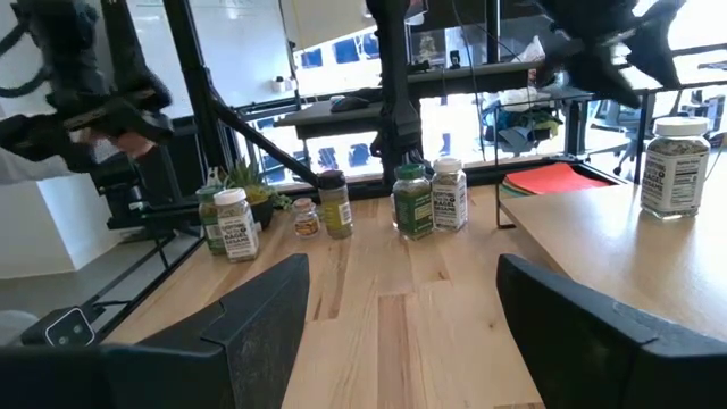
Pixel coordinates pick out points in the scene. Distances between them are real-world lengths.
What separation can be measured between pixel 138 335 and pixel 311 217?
289mm

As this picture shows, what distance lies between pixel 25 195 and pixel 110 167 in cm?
231.0

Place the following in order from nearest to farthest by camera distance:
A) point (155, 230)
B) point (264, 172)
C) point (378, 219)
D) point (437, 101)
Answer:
1. point (378, 219)
2. point (264, 172)
3. point (155, 230)
4. point (437, 101)

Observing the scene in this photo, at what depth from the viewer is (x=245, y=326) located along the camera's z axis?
0.214 ft

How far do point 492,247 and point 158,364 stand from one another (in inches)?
19.77

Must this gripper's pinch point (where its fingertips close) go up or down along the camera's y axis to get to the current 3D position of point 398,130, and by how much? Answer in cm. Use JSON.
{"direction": "up", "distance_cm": 16.2}

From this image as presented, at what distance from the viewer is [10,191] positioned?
2.327 m

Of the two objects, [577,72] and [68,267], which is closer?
[577,72]

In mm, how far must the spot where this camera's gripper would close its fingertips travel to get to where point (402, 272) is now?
373

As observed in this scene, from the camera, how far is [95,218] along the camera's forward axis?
271.6cm

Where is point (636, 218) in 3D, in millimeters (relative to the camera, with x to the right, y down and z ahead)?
(311, 14, 427)

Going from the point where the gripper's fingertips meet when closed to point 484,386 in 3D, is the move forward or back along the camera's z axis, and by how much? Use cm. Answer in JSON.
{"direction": "forward", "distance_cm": 18.2}

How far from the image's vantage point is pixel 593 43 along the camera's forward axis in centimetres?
39.1

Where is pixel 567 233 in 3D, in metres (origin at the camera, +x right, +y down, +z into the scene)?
(0.224, 0.030, 0.417)

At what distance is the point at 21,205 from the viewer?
2360 millimetres

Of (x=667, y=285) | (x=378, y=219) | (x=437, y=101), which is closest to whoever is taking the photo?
(x=667, y=285)

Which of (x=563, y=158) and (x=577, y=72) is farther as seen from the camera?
(x=563, y=158)

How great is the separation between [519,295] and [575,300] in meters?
0.018

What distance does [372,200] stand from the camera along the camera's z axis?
750 mm

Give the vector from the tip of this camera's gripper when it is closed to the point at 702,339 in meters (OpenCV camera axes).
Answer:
(0.045, 0.004, -0.048)

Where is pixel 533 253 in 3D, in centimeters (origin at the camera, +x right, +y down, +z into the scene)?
(20.9, 6.1, 47.3)

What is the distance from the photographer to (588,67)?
39.0 centimetres

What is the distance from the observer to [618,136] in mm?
3226

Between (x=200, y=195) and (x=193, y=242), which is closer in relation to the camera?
(x=200, y=195)

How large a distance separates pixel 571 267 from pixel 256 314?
0.358 meters

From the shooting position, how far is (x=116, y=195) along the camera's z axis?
780 mm

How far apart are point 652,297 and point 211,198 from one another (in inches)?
21.85
